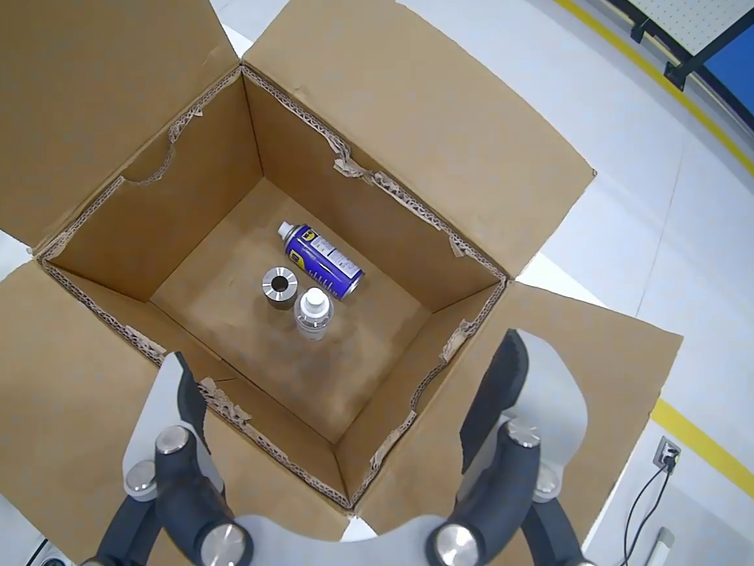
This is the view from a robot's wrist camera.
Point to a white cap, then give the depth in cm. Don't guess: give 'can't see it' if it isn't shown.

(314, 313), 28.2 cm

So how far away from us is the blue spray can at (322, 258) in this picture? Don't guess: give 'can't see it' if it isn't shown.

The camera is 36.1 cm from the blue spray can at (322, 258).

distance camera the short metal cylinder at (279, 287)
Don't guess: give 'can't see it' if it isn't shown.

Approximately 36.1 cm.

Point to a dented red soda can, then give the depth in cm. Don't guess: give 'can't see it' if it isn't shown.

can't see it

